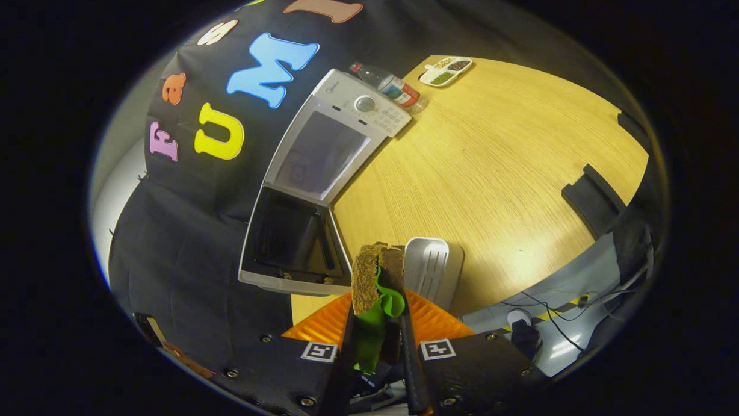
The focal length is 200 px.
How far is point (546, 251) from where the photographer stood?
0.15 m

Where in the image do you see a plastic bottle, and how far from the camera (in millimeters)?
[389,87], 351 millimeters

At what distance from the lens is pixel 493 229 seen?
21.9 centimetres

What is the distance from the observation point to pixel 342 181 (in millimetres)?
558

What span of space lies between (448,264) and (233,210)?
3.965 feet

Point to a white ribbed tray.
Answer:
[431, 265]

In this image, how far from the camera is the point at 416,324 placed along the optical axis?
0.09 m

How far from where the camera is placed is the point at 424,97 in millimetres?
394

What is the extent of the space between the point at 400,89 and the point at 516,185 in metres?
0.33

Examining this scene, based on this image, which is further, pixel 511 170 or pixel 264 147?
pixel 264 147

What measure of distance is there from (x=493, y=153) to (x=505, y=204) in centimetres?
9.4

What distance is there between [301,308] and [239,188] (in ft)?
2.48

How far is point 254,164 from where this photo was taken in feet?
2.65

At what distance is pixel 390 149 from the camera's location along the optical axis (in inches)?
18.16

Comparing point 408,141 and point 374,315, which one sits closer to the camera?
point 374,315

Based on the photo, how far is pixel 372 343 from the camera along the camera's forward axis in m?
0.09

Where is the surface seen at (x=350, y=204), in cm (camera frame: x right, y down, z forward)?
(-5.3, -1.2, 54.8)

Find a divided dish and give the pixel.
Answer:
[446,70]

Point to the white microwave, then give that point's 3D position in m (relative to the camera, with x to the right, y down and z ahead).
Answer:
(374, 108), at (0.007, -0.239, 0.365)

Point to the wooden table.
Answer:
[500,165]

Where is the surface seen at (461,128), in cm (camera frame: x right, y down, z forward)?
(16.4, -16.7, 30.1)

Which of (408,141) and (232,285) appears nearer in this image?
(408,141)
